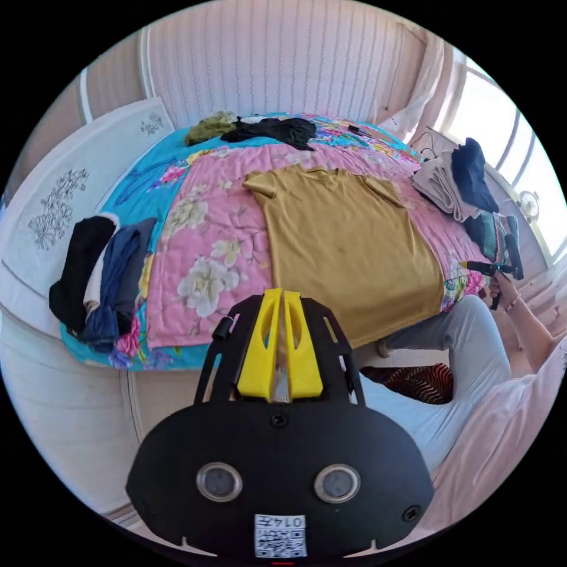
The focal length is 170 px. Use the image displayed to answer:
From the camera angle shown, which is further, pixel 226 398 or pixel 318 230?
pixel 318 230

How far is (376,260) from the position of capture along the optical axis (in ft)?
1.265

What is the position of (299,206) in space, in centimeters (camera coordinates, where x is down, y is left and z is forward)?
(-23.6, -4.0, 44.4)

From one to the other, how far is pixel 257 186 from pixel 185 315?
40.5cm

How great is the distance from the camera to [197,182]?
526 millimetres

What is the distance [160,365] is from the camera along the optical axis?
0.330 m

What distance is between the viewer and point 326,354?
0.074 m

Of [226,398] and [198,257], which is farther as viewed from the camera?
[198,257]

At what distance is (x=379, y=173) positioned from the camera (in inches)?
24.11

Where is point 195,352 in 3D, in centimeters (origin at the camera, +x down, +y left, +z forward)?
(14.0, 19.9, 32.0)

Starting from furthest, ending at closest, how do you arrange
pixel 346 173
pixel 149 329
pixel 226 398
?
pixel 346 173 → pixel 149 329 → pixel 226 398

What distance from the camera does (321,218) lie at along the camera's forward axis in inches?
16.85

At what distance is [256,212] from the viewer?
430mm

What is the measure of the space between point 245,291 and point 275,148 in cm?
78.0

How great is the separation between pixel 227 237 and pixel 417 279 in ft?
1.699

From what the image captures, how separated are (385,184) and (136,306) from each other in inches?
38.73

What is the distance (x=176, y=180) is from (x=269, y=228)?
23.87 inches

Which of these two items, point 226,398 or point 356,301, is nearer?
point 226,398

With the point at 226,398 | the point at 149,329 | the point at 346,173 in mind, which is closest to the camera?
the point at 226,398

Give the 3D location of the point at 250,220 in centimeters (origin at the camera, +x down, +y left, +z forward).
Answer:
(-18.1, 9.5, 41.5)

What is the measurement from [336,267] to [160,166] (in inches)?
44.53

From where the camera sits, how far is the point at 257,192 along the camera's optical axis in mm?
451

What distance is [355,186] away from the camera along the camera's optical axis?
53.9 cm
